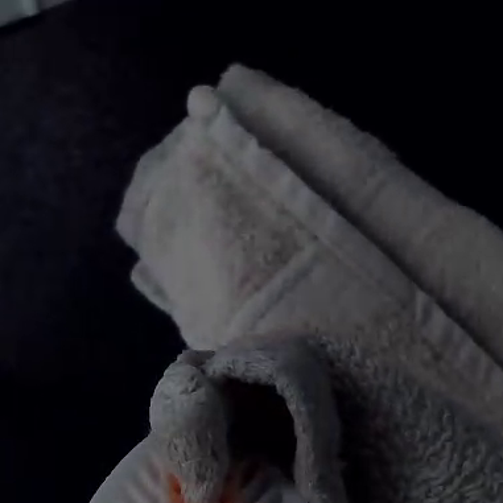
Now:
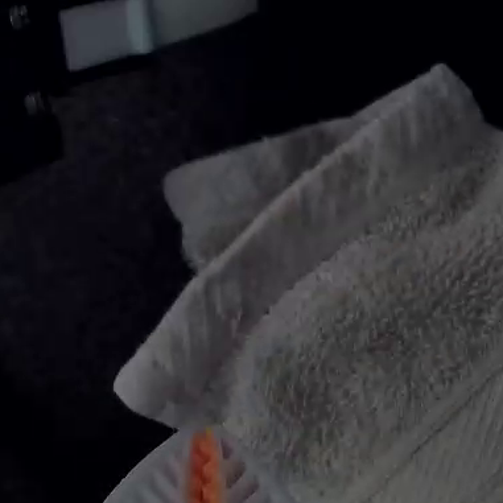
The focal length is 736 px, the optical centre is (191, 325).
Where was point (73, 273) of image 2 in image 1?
out of view
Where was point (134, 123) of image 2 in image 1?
[37, 101]
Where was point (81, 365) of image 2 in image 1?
[12, 304]
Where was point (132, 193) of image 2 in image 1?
[41, 158]
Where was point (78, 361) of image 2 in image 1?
[9, 301]
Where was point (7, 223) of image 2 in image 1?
out of view
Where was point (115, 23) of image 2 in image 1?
out of view
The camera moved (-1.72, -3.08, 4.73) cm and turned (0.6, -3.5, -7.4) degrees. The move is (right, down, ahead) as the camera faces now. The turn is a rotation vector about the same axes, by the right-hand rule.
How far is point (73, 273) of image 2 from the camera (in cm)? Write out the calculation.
In image 1: out of view, so can't triangulate
Estimated depth ~ 30.4 cm
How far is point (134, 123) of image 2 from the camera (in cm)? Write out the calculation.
In image 1: (37, 101)
Lens distortion: too large to triangulate
Estimated depth ~ 31.7 cm
